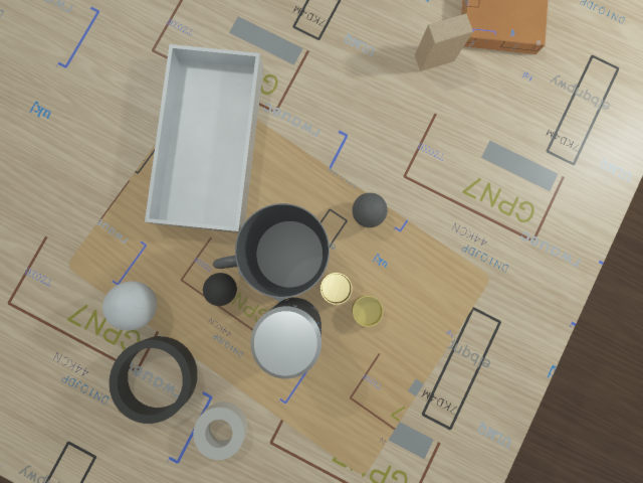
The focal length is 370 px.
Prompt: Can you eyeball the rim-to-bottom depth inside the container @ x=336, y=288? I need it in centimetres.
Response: 1.4

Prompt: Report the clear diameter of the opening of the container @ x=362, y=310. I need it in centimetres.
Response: 3.5

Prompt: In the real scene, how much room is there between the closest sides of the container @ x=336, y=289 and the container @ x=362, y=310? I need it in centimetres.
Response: 0.9

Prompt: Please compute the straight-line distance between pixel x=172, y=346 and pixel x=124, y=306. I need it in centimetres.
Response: 7.2

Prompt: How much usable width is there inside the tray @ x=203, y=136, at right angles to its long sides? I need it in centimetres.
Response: 10.3

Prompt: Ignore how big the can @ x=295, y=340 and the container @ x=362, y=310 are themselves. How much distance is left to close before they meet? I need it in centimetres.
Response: 3.9

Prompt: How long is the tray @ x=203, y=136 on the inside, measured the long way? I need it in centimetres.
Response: 21.2

